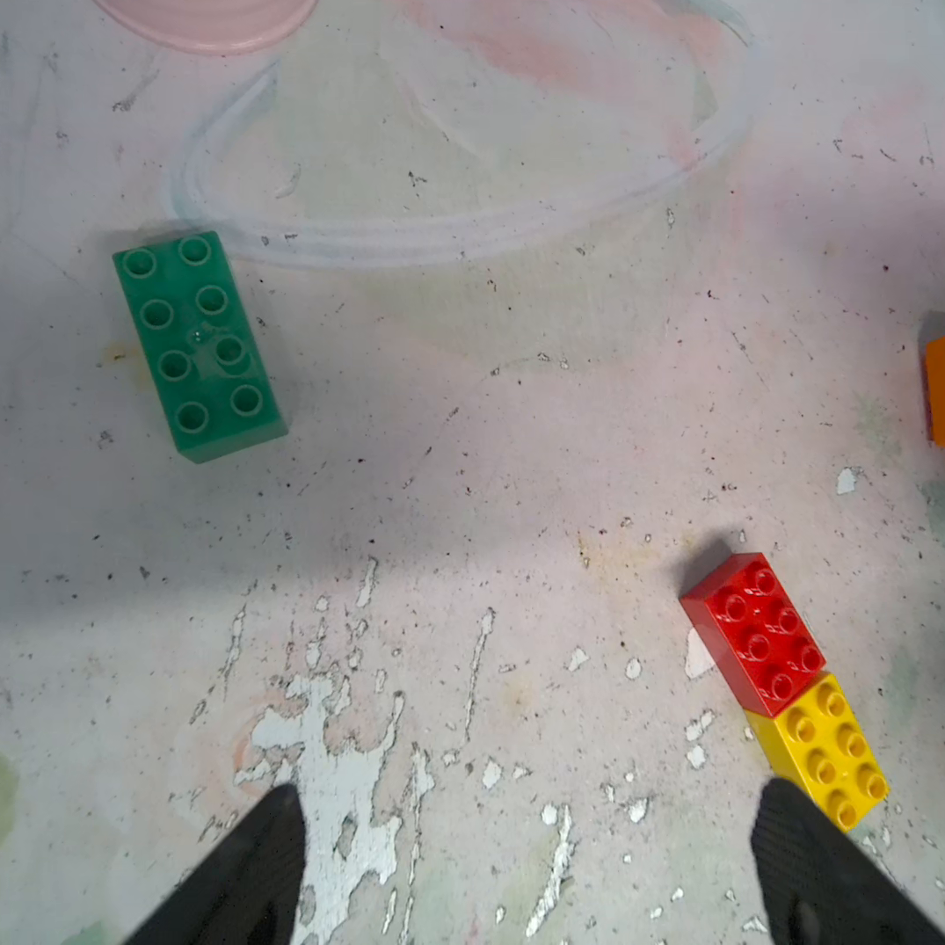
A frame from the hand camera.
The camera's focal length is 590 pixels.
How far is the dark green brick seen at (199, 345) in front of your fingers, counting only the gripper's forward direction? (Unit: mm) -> 122 millimeters.
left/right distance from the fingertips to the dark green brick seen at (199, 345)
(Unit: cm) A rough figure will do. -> 11 centimeters to the left.
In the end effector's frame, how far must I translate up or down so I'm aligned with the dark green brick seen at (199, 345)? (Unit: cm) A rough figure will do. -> 3 centimeters up.
